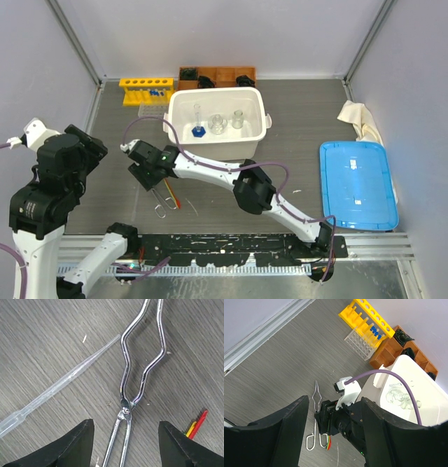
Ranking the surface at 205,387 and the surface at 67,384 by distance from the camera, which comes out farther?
The surface at 67,384 is the more distant one.
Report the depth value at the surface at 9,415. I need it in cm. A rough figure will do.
About 22 centimeters from the camera.
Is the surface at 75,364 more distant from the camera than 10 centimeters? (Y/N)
Y.
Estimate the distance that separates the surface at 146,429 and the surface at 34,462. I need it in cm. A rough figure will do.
Roughly 13 centimeters.
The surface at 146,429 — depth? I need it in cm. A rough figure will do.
Somewhere near 19 centimeters.
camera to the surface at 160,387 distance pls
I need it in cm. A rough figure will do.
I'd say 18 centimeters.
